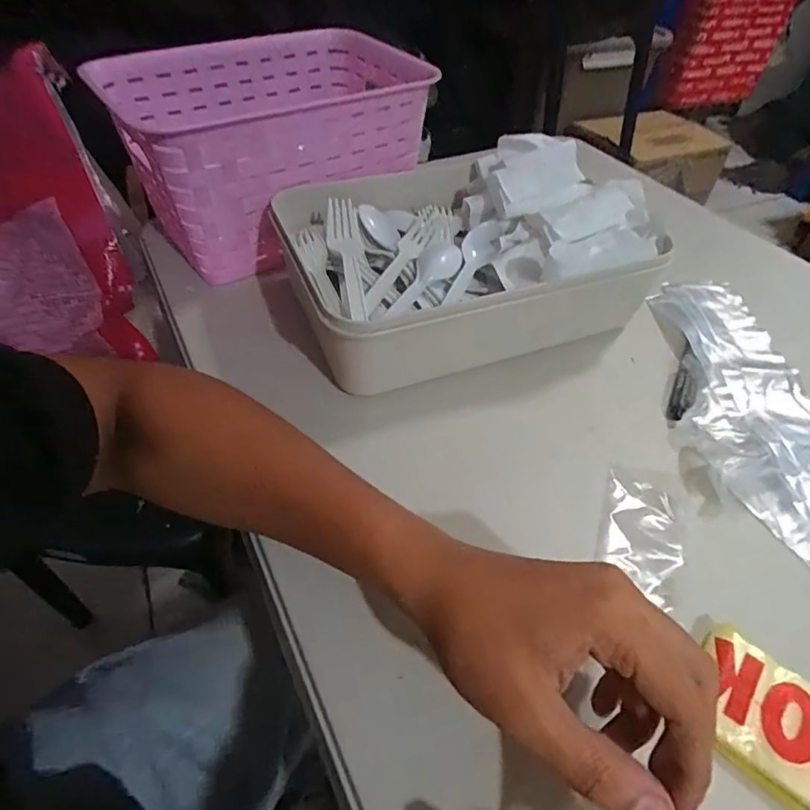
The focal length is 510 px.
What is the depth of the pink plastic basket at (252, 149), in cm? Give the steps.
Edge pixels: (79, 76), (441, 76)
Real size ≈ 34.4 cm
Size in pixels = 441 − 79 = 362 px
Depth = focal length × real size / size in pixels = 510 × 34.4 / 362 = 48.5 cm
